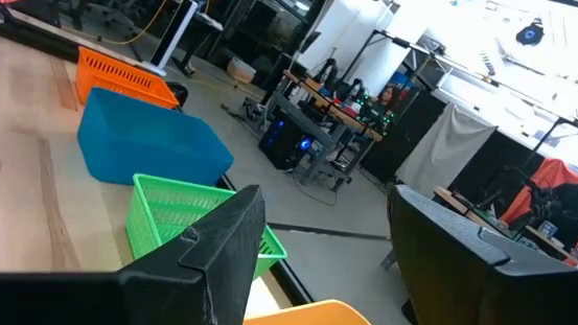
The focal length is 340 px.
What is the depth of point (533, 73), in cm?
399.9
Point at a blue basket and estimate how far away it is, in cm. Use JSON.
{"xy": [132, 153], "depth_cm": 38.9}
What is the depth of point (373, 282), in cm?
256.4
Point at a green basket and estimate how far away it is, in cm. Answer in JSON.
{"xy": [169, 204], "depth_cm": 37.6}
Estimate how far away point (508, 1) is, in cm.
381.1
